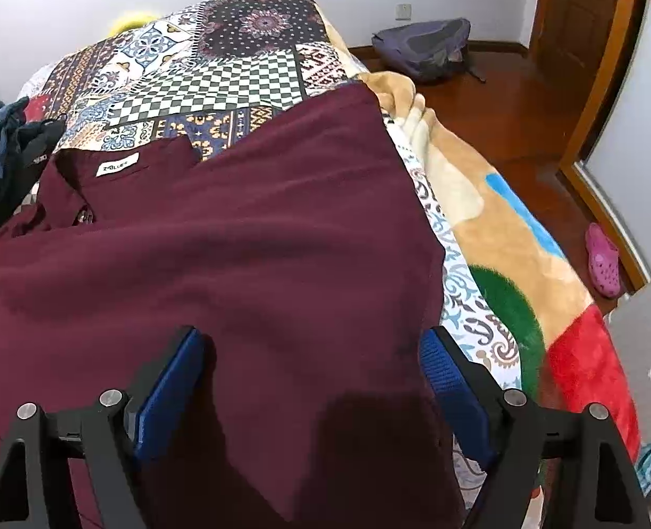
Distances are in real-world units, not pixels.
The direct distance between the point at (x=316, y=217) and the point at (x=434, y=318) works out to 7 cm.
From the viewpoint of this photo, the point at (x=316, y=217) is 14 cm away.
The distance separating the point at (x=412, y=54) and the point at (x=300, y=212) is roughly 131 cm.
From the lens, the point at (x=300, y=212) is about 14 cm away.
